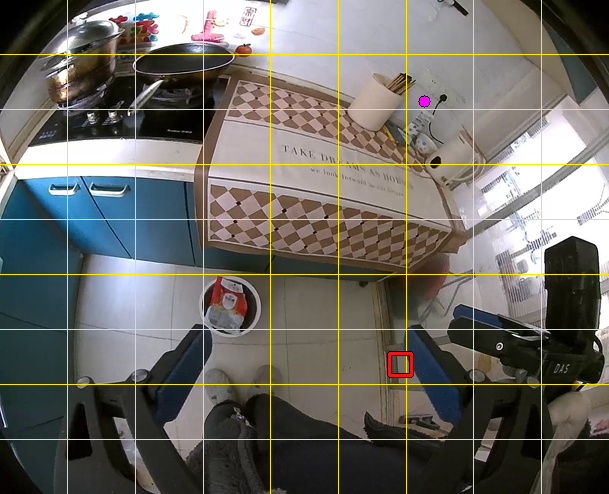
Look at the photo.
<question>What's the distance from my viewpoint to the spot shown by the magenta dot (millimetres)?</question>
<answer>772</answer>
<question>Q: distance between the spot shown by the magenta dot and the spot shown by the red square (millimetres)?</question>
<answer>1467</answer>
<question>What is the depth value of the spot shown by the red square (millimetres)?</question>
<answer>1280</answer>
